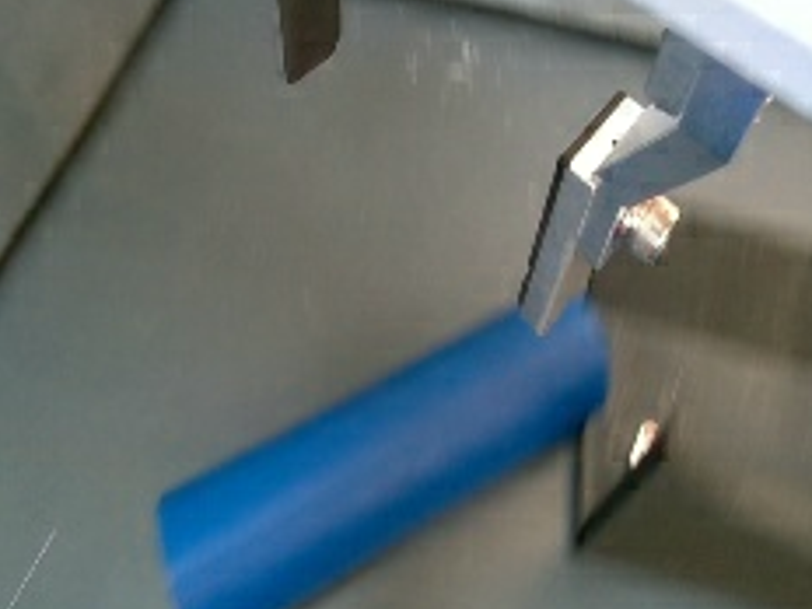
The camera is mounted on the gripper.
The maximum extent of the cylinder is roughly 0.15 m.
